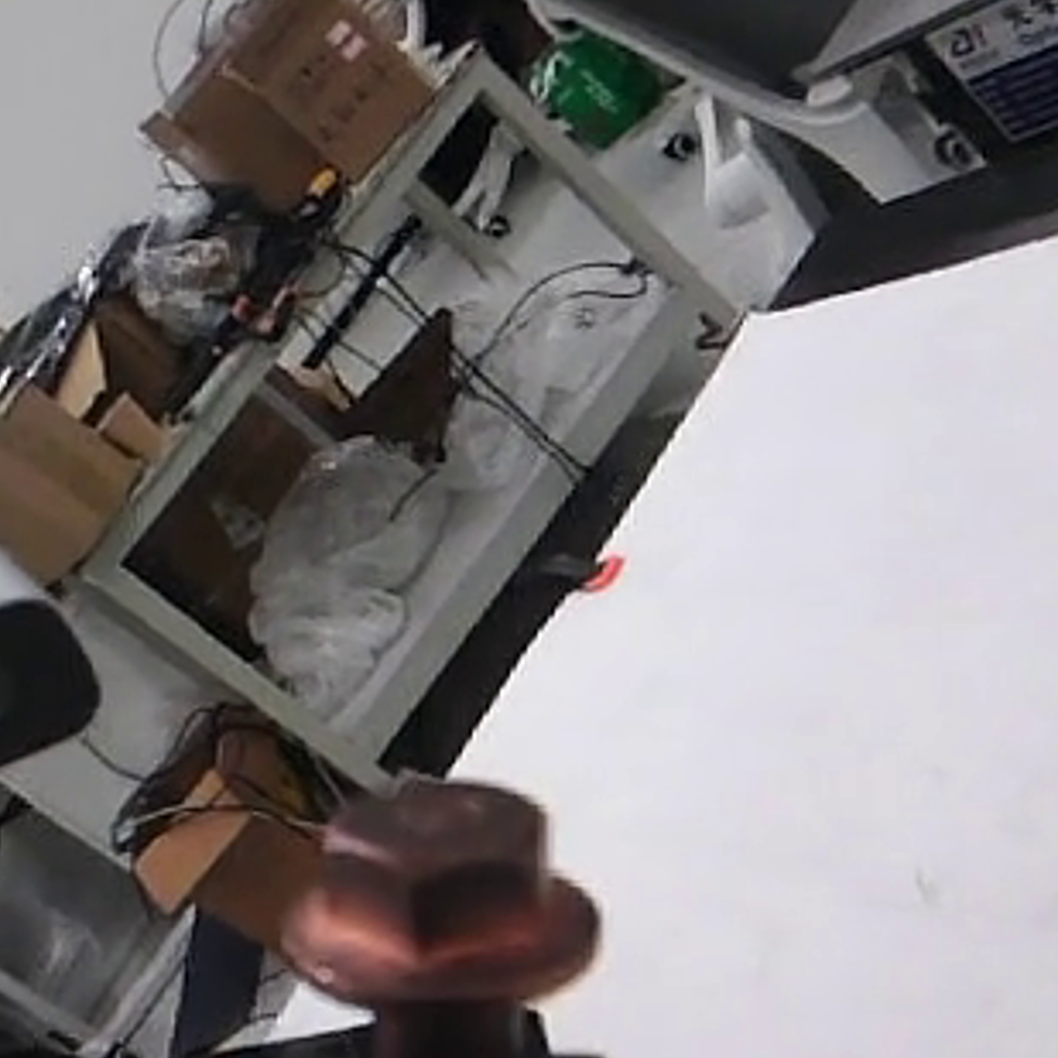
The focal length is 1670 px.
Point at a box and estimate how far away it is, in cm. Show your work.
Position in the image: (306, 87)
Edge pixels: (231, 180), (369, 20)
Apparent size = sqrt((369 - 231)**2 + (180 - 20)**2) = 211 px
Physical size ~ 29.2 cm
Depth = focal length * physical size / apparent size = 1670 * 29.2 / 211 = 231.1 cm
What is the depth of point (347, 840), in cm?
10.1
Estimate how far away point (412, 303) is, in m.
2.920
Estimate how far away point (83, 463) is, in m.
2.194
